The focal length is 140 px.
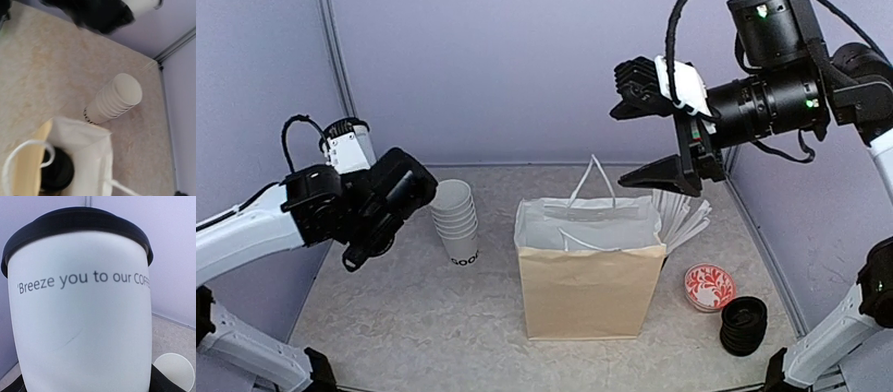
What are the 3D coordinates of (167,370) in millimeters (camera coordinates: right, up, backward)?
(133, -143, -224)

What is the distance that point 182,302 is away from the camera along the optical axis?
1.765ft

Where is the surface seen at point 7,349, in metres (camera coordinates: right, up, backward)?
(-0.288, -0.180, -0.374)

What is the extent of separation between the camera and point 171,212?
1.307ft

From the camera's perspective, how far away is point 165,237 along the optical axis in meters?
0.454

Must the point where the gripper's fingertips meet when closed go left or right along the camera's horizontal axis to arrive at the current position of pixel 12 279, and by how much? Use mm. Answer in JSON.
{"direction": "left", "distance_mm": 34}

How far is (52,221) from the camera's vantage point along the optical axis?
49 millimetres

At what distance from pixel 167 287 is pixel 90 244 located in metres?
0.569

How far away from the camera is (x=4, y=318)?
347mm

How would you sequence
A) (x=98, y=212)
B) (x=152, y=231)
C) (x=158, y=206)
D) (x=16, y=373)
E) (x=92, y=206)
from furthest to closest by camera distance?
(x=92, y=206) → (x=152, y=231) → (x=158, y=206) → (x=16, y=373) → (x=98, y=212)

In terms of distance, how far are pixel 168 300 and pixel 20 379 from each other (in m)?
0.612

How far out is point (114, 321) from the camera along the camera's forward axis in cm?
5.2

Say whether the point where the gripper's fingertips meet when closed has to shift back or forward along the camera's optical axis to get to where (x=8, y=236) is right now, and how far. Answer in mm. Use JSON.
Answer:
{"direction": "forward", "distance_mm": 191}

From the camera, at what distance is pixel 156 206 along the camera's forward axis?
1.351 feet

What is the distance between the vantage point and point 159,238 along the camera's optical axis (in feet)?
1.533

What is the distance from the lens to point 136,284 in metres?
0.059

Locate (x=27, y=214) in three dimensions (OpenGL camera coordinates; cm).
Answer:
(-18.3, 21.2, -31.1)

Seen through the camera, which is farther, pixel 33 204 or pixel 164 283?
pixel 164 283

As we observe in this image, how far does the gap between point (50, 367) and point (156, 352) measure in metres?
0.488

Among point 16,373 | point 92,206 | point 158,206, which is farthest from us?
point 92,206

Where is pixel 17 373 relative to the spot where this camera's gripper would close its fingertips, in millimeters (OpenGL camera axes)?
(-236, -194, -251)

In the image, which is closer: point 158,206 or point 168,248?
point 158,206

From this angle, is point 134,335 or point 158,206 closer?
point 134,335

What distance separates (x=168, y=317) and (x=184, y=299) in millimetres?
118

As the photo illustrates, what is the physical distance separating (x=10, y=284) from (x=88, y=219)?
0.045m

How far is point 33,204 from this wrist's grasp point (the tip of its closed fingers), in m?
0.403

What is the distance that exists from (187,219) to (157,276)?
0.252 m
